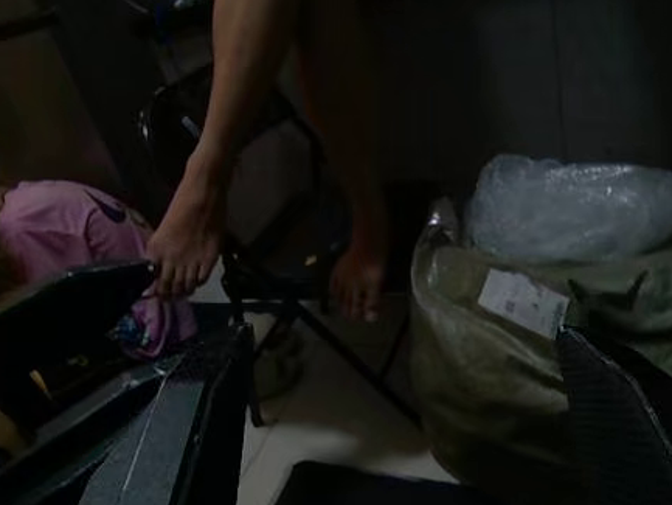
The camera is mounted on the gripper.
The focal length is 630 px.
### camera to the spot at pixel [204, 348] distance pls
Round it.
The camera depth at the spot at pixel [204, 348] is 10 cm.

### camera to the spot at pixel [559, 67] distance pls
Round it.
The camera depth at the spot at pixel [559, 67] is 114 cm.

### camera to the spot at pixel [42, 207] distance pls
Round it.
The camera depth at the spot at pixel [42, 207] is 160 cm.

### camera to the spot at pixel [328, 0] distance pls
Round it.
The camera depth at the spot at pixel [328, 0] is 87 cm.

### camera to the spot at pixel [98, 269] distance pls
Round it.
The camera depth at the spot at pixel [98, 269] is 22 cm.

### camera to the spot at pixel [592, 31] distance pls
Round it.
The camera depth at the spot at pixel [592, 31] is 109 cm.

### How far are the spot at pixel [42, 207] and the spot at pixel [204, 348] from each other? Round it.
Straight-line distance, the spot at pixel [42, 207] to the spot at pixel [204, 348]: 167 cm.

